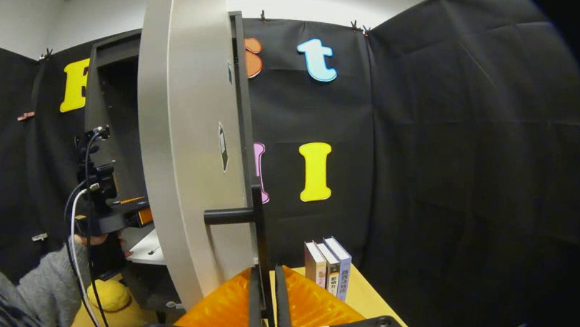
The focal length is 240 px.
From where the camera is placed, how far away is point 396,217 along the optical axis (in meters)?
0.983

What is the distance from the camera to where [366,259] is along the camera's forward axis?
112.9 cm

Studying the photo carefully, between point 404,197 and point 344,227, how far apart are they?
34.8 cm

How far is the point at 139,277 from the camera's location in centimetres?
46.7

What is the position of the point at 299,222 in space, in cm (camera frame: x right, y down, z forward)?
(5.0, 31.2, 104.3)

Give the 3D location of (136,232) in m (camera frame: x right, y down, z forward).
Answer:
(-0.430, 0.228, 0.516)

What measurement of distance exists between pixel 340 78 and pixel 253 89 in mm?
429

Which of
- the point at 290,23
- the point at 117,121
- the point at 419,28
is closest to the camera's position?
the point at 117,121

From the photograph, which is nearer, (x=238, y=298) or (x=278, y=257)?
(x=238, y=298)

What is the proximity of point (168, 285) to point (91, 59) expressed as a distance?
2.584ft

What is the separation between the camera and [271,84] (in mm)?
961

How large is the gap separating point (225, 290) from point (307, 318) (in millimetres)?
47

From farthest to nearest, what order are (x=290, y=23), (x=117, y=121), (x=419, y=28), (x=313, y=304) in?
1. (x=290, y=23)
2. (x=419, y=28)
3. (x=117, y=121)
4. (x=313, y=304)

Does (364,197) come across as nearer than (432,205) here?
No

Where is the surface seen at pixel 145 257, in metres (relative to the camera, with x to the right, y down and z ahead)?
(-0.354, 0.270, 0.444)

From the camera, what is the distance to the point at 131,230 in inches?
19.28

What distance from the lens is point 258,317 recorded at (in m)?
0.074

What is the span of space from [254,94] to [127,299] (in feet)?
3.560

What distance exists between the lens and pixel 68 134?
0.643 meters

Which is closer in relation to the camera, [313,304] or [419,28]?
[313,304]

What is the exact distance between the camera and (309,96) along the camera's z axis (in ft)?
3.297

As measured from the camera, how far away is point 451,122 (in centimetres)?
69.2

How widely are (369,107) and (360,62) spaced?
27.8 centimetres
